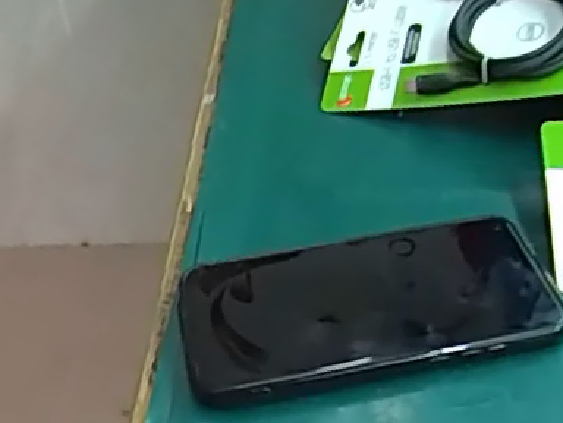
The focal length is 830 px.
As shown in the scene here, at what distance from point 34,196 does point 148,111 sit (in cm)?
30.6

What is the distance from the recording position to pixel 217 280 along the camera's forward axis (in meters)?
0.36

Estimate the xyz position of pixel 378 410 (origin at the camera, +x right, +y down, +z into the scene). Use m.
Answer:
(0.038, 0.079, 0.325)

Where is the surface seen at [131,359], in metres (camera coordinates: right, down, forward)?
(-0.248, 0.245, 1.373)

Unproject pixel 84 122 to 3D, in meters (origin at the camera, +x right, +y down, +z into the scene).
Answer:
(-0.338, -0.153, 1.453)

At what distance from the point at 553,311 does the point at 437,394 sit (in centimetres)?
6.4

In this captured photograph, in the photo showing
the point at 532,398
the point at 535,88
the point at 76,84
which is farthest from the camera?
the point at 76,84

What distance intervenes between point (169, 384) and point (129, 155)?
1.19m

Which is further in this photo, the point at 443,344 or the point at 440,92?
the point at 440,92

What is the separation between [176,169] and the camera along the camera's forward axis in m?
1.51

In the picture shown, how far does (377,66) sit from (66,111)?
1.03 m

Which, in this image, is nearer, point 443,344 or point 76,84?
point 443,344

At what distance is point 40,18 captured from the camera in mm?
1303

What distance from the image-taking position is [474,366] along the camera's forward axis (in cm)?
33.8

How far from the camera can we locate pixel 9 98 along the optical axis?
1.42 meters

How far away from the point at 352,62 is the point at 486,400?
258 millimetres

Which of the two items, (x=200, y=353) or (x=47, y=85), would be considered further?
(x=47, y=85)

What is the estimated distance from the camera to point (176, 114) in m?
1.42

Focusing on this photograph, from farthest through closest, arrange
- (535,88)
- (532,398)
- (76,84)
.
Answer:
(76,84) > (535,88) > (532,398)

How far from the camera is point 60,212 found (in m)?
1.58

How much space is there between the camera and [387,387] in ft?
1.09

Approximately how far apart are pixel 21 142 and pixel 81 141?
0.347 ft

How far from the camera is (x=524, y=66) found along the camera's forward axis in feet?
1.50
